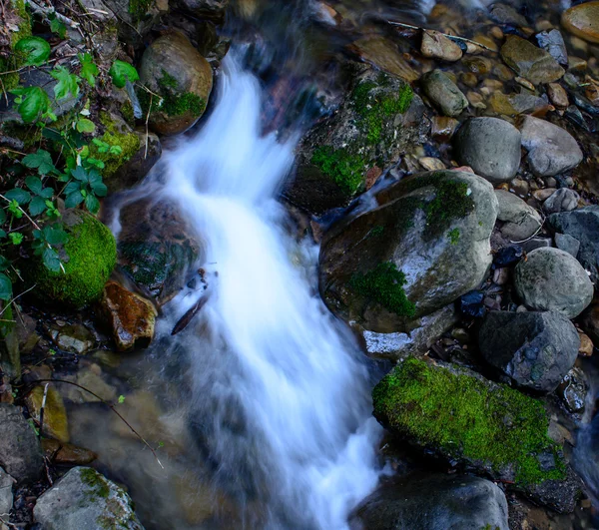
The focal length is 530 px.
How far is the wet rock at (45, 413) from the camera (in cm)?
342.4
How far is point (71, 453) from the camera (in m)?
3.316
